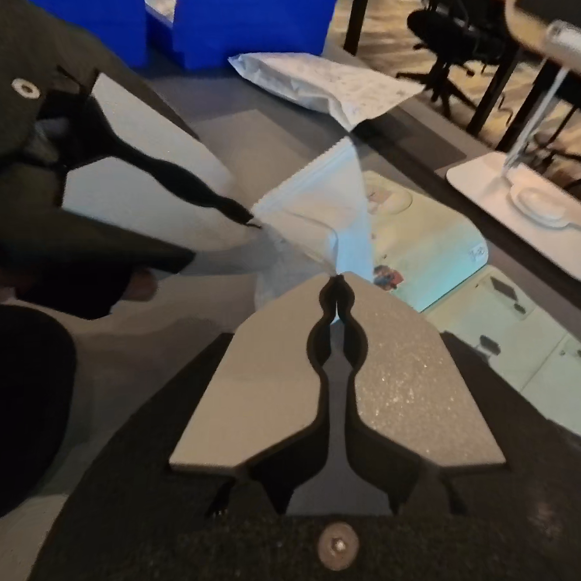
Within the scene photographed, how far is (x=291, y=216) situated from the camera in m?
0.15

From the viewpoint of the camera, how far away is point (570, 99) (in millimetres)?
1290

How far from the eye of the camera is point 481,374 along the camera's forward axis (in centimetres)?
7.7

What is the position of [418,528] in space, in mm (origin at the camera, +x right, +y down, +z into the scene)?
(19, 35, 48)

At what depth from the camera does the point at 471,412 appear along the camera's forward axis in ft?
0.22

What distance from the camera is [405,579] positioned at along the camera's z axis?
0.143 ft

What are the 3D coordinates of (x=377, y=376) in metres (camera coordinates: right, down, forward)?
(0.021, 0.020, 0.080)

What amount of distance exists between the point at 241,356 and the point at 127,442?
29 mm

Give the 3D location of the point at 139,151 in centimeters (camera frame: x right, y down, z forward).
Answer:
(-5.2, -4.9, 13.5)

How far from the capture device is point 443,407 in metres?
0.07

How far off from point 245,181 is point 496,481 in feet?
1.21

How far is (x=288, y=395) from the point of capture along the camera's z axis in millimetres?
77

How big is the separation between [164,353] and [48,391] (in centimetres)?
6.3

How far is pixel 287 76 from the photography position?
471 millimetres

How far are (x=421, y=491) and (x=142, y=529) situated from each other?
4.5cm

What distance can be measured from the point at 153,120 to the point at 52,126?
3.3 centimetres

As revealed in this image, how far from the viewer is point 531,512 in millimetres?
51
